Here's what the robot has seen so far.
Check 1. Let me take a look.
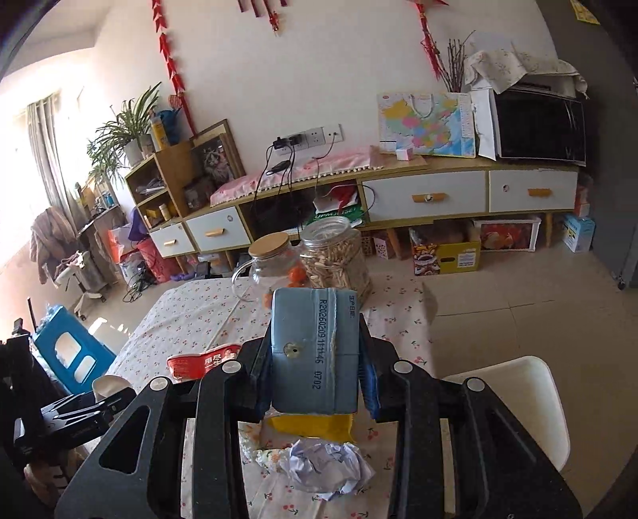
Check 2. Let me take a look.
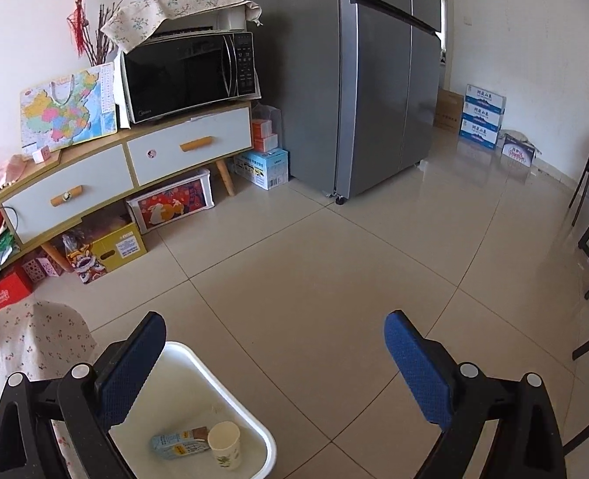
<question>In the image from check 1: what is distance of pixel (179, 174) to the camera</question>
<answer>44.6 inches.</answer>
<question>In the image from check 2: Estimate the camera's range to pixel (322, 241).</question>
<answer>35.7 inches.</answer>
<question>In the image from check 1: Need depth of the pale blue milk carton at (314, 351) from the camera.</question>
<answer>3.5 inches.</answer>
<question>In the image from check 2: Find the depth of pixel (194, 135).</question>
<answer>33.1 inches.</answer>
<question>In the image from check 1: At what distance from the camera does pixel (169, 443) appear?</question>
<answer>1.8 inches.</answer>
